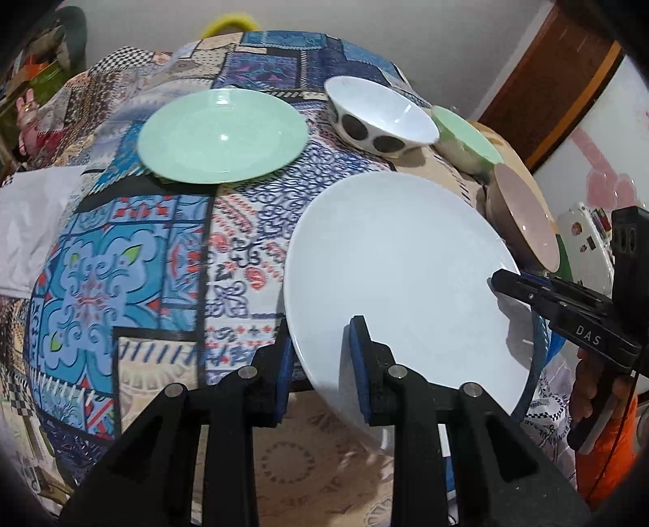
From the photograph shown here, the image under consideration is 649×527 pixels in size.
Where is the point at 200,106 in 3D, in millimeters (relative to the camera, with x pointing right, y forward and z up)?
(-154, 237, 192)

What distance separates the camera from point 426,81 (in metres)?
1.437

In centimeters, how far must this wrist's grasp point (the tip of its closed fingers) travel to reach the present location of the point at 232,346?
6.5

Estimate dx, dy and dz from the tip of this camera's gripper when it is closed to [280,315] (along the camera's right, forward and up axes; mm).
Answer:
(-30, 33, -1)

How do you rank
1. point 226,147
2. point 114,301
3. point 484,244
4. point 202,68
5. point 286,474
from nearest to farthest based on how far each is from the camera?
point 286,474, point 114,301, point 484,244, point 226,147, point 202,68

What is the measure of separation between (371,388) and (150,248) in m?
0.175

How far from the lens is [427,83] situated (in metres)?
1.458

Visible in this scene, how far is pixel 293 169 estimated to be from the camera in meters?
0.225

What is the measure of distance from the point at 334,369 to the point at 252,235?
0.391 feet

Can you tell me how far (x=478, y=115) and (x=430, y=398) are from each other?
2.606 m

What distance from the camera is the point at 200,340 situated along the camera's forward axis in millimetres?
141

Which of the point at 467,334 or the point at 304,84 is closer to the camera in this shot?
the point at 467,334

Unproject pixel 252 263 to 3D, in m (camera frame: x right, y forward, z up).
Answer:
(-0.052, 0.174, -0.001)

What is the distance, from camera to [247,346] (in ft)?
0.487

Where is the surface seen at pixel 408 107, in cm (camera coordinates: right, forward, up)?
(11.5, 28.2, 21.3)

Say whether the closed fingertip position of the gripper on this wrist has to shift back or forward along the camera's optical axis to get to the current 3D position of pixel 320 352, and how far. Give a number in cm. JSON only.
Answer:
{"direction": "back", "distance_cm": 2.3}

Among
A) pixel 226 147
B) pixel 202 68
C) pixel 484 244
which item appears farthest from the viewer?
pixel 202 68

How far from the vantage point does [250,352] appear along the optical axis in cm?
14.7

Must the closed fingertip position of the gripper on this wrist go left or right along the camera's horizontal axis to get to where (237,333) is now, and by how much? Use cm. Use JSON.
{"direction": "left", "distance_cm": 5.7}

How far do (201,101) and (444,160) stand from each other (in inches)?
13.36

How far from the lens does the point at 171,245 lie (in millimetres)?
161

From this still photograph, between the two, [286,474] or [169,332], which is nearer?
[286,474]

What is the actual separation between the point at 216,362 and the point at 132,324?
6.6 centimetres

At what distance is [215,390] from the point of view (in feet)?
0.221

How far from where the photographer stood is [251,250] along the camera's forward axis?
0.178 metres

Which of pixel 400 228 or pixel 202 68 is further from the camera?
pixel 202 68

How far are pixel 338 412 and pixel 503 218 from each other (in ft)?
0.825
